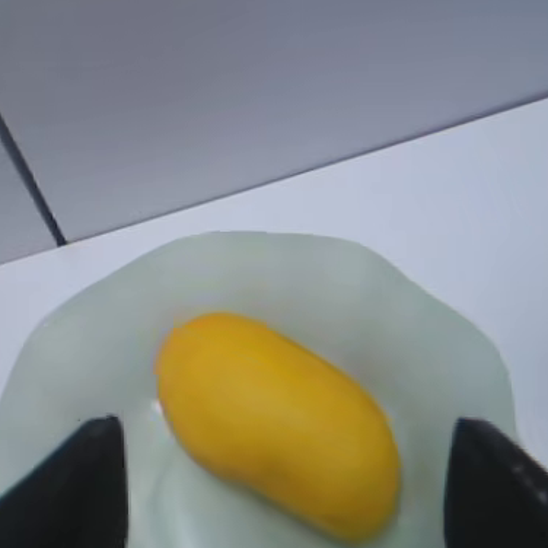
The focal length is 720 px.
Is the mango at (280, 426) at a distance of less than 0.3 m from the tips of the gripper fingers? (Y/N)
Y.

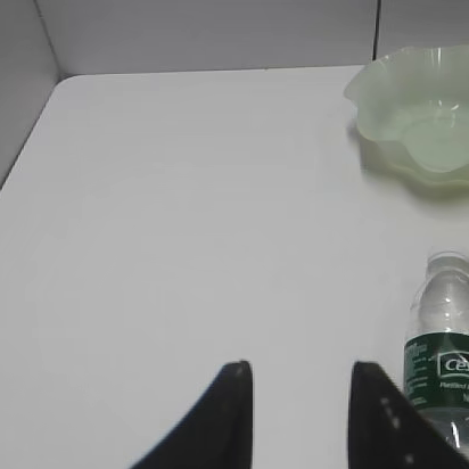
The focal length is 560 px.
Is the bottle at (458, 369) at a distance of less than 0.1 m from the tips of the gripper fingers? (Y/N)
N.

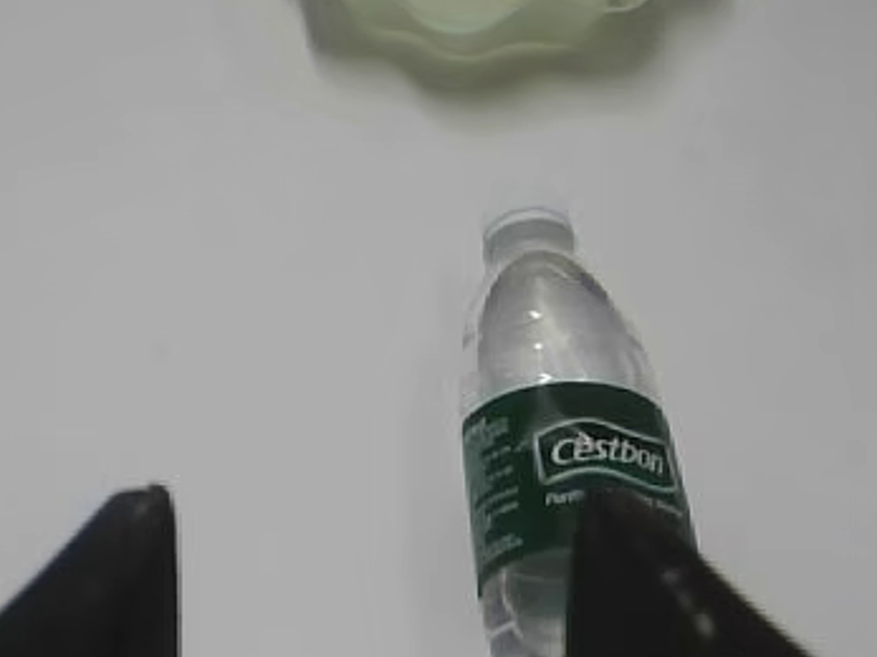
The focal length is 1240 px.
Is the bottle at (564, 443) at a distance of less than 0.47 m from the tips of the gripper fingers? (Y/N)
Y.

